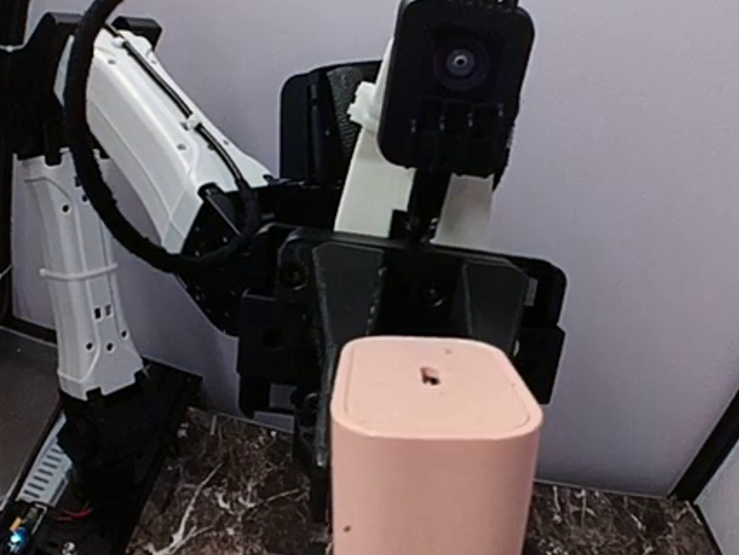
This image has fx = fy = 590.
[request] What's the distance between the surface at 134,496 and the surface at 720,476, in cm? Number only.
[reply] 77
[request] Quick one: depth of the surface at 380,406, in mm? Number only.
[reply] 73
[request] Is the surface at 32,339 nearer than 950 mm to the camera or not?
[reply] Yep.
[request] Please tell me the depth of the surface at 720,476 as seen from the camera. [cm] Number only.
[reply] 73
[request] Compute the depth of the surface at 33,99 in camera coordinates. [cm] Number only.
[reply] 37
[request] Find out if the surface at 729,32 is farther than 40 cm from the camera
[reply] Yep.
